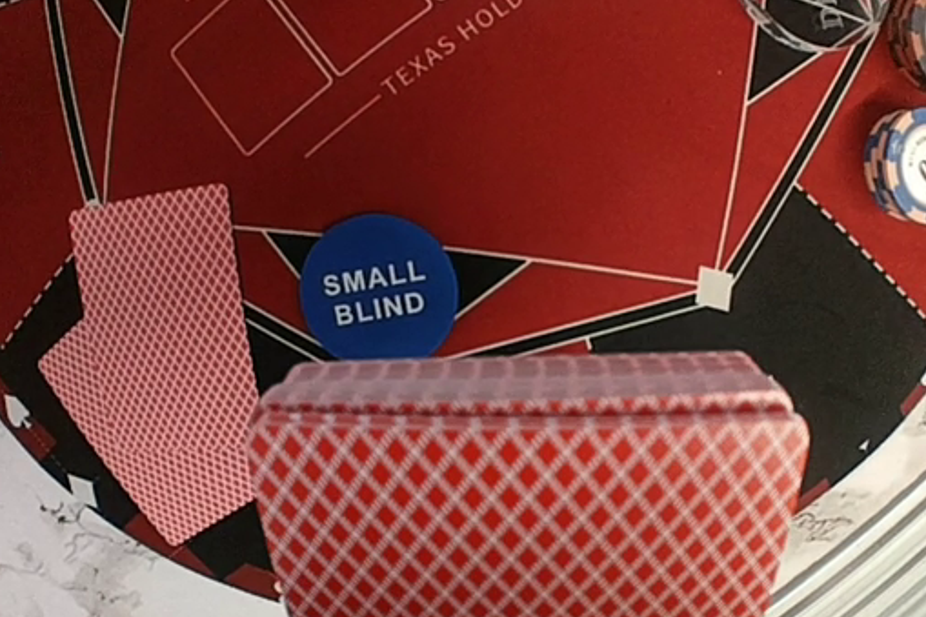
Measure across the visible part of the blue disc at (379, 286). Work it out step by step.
Real size ≈ 4.8 cm
Edges: (301, 286), (457, 286)
Apparent size = 457 - 301 = 156 px
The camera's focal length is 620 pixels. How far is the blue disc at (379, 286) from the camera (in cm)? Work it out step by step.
Depth = focal length · real size / apparent size = 620 · 4.8 / 156 = 19.1 cm
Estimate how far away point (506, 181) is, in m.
0.179
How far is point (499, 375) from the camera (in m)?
0.070
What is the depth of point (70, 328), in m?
0.178
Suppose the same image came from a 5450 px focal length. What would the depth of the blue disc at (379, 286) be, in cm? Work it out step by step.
Depth = focal length · real size / apparent size = 5450 · 4.8 / 156 = 167.7 cm
